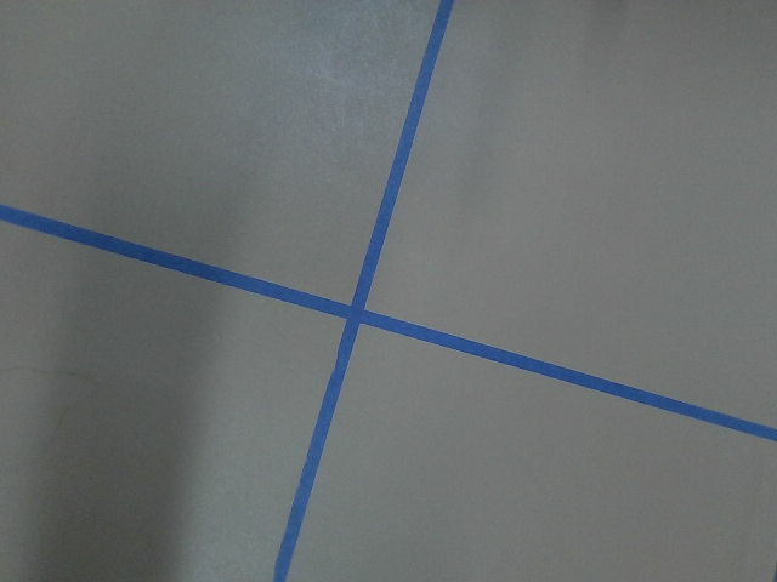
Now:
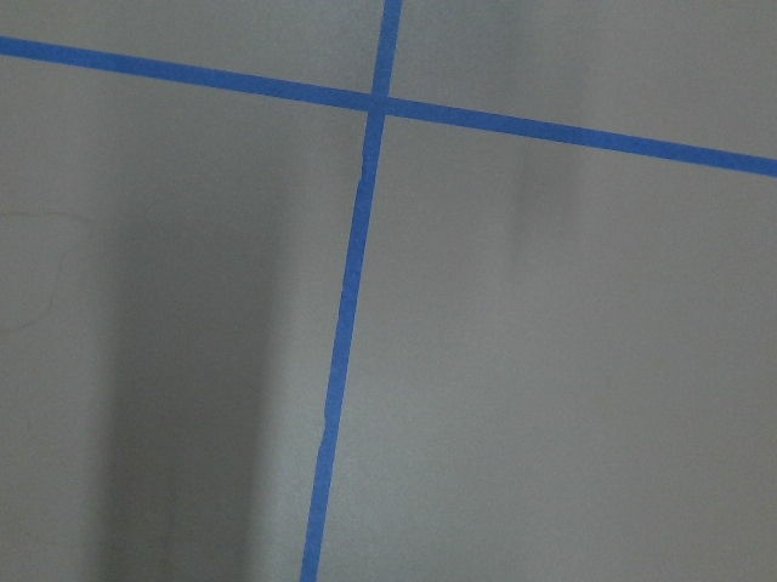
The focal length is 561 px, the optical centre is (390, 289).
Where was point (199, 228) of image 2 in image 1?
[190, 397]
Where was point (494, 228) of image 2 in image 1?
[433, 422]
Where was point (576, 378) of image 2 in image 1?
[483, 550]
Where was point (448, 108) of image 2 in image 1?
[408, 324]
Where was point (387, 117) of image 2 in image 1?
[361, 325]
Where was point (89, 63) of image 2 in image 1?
[119, 250]
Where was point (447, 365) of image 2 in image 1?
[381, 532]
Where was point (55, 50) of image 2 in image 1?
[91, 235]
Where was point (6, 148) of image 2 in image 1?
[30, 310]
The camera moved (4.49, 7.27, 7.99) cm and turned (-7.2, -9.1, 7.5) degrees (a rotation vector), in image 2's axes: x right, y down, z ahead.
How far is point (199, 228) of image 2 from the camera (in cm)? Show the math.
Same point in image 1: (190, 397)
Lens distortion: small
With the camera's turn undone = (190, 397) rotated by (7.2, 9.1, -7.5) degrees = (298, 340)
Disparity in y = 340 − 228 = 112 px
Pixels from centre = 340 − 289 = 51 px
Depth = (focal length × move down − pixels from centre × move ahead) ÷ disparity = (561 × 7.27 − 51 × 7.99) ÷ 112 = (4078.47 − 407.49) ÷ 112 = 3670.98 ÷ 112 = 32.8 cm
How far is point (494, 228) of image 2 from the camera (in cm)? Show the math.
Same point in image 1: (433, 422)
Lens distortion: small
With the camera's turn undone = (433, 422) rotated by (7.2, 9.1, -7.5) degrees = (535, 339)
Disparity in y = 339 − 228 = 111 px
Pixels from centre = 339 − 289 = 50 px
Depth = (focal length × move down − pixels from centre × move ahead) ÷ disparity = (561 × 7.27 − 50 × 7.99) ÷ 111 = (4078.47 − 399.5) ÷ 111 = 3678.97 ÷ 111 = 33.1 cm
